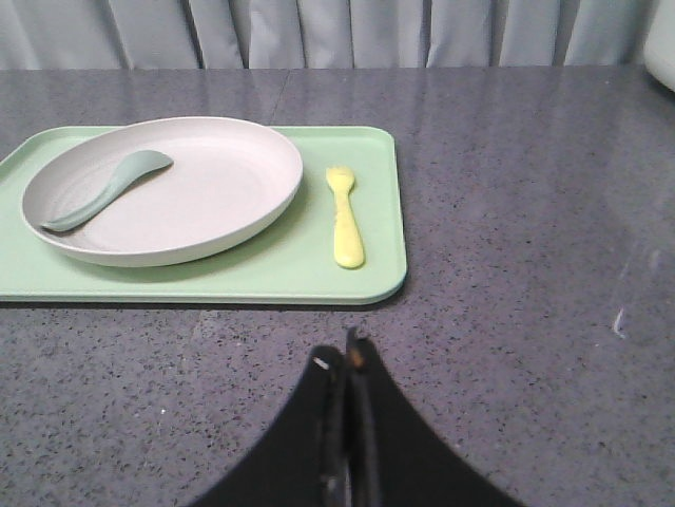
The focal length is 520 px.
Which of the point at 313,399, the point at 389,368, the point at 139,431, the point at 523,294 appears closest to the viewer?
the point at 313,399

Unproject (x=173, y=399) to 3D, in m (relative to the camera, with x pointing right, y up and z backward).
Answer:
(-0.090, -0.088, -0.291)

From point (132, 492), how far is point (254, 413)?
68 mm

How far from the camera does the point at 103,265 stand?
385 millimetres

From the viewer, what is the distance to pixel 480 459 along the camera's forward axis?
0.259m

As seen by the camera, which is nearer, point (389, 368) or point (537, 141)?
point (389, 368)

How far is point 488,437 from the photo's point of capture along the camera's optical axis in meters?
0.268

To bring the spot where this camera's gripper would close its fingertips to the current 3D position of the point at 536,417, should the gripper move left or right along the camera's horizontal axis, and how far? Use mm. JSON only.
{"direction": "right", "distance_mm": 104}

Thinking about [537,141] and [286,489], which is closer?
[286,489]

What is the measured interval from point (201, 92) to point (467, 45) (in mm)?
364

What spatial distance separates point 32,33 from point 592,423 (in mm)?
825

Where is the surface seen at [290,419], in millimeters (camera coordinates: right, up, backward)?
(-7, -28, -82)

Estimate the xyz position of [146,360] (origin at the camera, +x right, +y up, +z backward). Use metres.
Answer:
(-0.113, -0.072, -0.314)

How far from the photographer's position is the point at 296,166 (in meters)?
0.448

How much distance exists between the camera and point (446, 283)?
364 millimetres

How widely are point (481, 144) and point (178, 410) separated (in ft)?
1.298

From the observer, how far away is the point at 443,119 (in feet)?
1.931

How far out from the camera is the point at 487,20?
27.35 inches

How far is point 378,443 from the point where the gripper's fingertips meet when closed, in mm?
42

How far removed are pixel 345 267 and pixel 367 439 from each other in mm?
300

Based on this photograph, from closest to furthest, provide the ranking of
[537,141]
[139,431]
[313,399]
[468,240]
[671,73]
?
1. [313,399]
2. [139,431]
3. [468,240]
4. [537,141]
5. [671,73]

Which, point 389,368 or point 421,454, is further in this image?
point 389,368

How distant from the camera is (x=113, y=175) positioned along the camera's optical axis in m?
0.467

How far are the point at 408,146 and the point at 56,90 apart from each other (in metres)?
0.473

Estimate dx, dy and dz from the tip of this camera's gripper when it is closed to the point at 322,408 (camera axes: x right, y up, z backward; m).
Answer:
(-0.005, 0.005, 0.031)

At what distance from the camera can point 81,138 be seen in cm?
56.2

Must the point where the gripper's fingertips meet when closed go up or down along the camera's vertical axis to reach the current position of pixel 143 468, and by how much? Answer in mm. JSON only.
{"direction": "down", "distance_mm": 80}
